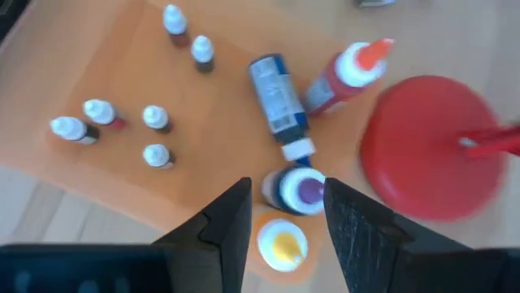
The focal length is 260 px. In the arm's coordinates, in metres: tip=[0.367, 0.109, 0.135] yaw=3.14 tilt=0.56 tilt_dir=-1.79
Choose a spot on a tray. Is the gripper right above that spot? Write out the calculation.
Tray: pixel (123, 174)
Going straight down, the gripper lands at: (250, 193)
Offset right in the image ~ -0.115 m
Offset up in the image ~ 0.016 m
Image right, in the arm's axes = (cos(yaw), sin(yaw)) = (cos(3.14), sin(3.14)) = (-1.000, 0.002)
Image up, in the arm's axes = (-sin(yaw), cos(yaw)) = (-0.002, -1.000)
Move = offset right * image right + offset up * image up = -0.115 * (-1.000, 0.002) + 0.016 * (-0.002, -1.000) = (0.115, -0.016) m
Goal = tip + move = (0.367, 0.109) + (0.115, -0.016) = (0.482, 0.093) m
Length of the move = sqrt(0.115**2 + (-0.016)**2) = 0.116 m
Lined up (within 0.02 m)? 0.116 >= 0.02, so no
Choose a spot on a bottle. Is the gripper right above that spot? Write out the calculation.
Bottle: pixel (275, 91)
Going straight down, the gripper lands at: (250, 193)
Offset right in the image ~ 0.018 m
Offset up in the image ~ 0.087 m
Image right, in the arm's axes = (cos(yaw), sin(yaw)) = (cos(3.14), sin(3.14)) = (-1.000, 0.002)
Image up, in the arm's axes = (-sin(yaw), cos(yaw)) = (-0.002, -1.000)
Move = offset right * image right + offset up * image up = 0.018 * (-1.000, 0.002) + 0.087 * (-0.002, -1.000) = (-0.018, -0.087) m
Goal = tip + move = (0.367, 0.109) + (-0.018, -0.087) = (0.349, 0.022) m
Length of the move = sqrt((-0.018)**2 + (-0.087)**2) = 0.089 m
Lined up (within 0.02 m)? 0.089 >= 0.02, so no
